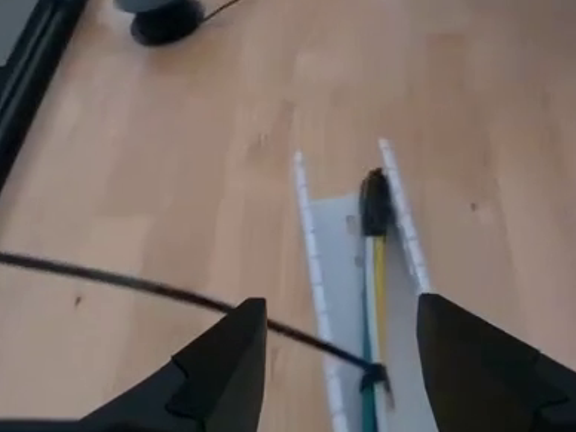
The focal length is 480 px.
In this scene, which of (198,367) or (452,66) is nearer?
(198,367)

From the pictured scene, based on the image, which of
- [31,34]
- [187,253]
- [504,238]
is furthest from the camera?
[31,34]

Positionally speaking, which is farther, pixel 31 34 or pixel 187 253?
pixel 31 34

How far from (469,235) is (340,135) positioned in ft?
0.36

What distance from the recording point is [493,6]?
36.8 cm

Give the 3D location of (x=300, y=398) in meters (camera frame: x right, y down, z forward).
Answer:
(0.006, 0.091, 0.237)

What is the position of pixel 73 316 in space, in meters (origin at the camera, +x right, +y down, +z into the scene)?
(-0.128, 0.060, 0.285)

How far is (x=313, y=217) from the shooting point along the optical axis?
11.49 inches

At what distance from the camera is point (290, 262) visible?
280mm

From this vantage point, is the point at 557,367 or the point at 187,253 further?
the point at 187,253

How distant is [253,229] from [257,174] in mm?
42

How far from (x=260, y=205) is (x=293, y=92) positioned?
9.9cm

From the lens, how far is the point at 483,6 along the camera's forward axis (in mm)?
370

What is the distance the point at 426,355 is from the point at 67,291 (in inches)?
10.23

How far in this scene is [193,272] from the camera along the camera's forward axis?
0.29 meters

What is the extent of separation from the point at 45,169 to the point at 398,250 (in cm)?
26.2

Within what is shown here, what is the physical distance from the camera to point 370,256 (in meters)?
0.26

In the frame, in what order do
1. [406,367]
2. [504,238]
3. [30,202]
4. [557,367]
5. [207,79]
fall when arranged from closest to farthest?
[557,367]
[406,367]
[504,238]
[30,202]
[207,79]

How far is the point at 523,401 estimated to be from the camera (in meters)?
0.06

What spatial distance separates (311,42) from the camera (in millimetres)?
382

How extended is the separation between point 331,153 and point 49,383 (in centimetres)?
21.7

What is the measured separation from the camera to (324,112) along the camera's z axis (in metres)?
0.34

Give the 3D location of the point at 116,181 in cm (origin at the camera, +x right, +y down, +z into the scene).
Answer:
(-12.0, -2.4, 33.8)
